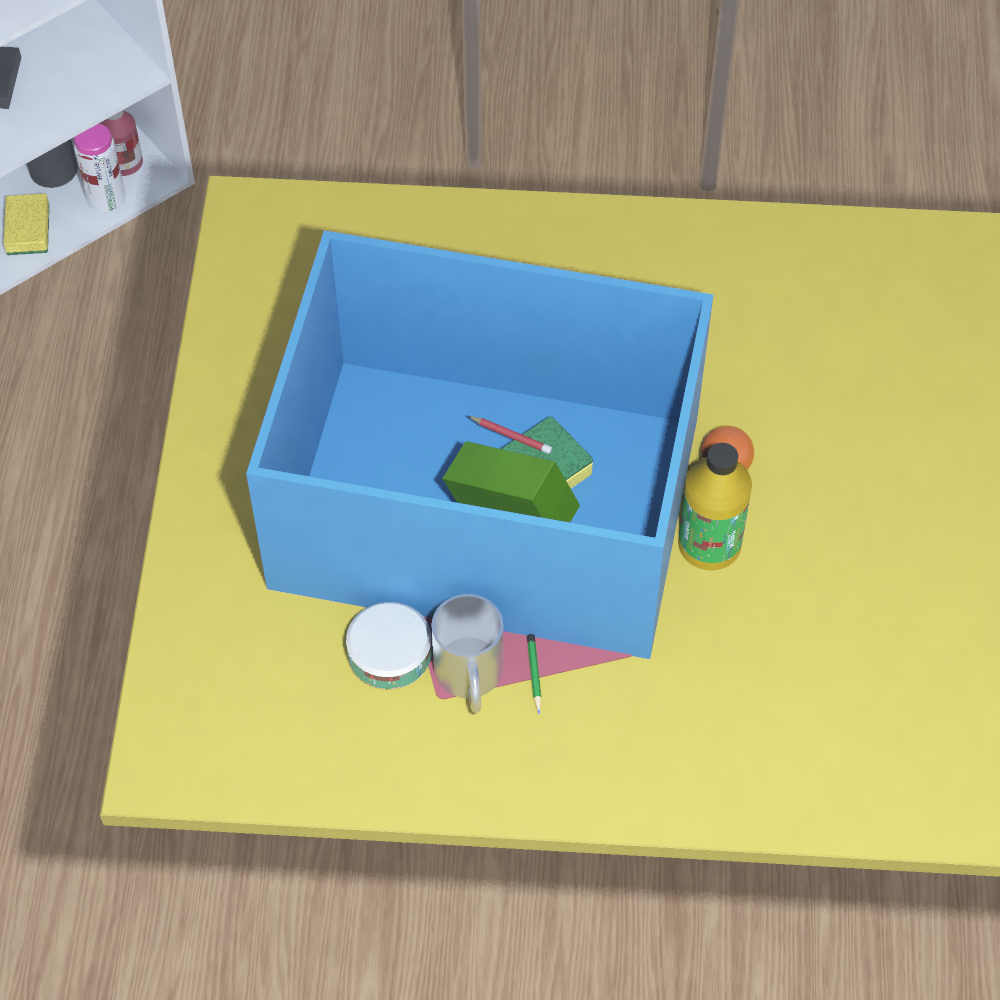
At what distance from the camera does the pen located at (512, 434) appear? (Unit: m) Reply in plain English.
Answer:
Its depth is about 2.36 m.
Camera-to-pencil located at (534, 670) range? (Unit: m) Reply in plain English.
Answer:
It's 2.25 m away.
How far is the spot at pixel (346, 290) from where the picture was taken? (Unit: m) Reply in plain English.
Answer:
Estimated at 2.34 m.
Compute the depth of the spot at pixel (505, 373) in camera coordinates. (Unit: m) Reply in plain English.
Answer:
The camera is 2.41 m from the spot at pixel (505, 373).
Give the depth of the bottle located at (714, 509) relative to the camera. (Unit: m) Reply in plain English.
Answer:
That's 2.22 m.
